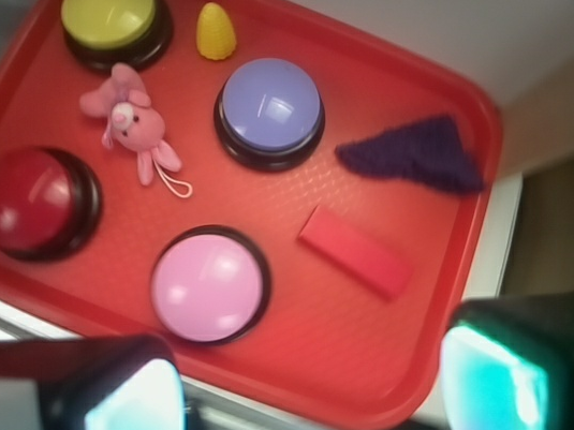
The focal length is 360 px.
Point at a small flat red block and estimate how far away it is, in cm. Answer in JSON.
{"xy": [355, 252], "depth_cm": 28.2}
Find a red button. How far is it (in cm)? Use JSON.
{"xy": [33, 201], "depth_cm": 22.4}
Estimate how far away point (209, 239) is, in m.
0.246
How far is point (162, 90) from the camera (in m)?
0.279
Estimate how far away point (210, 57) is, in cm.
28.2
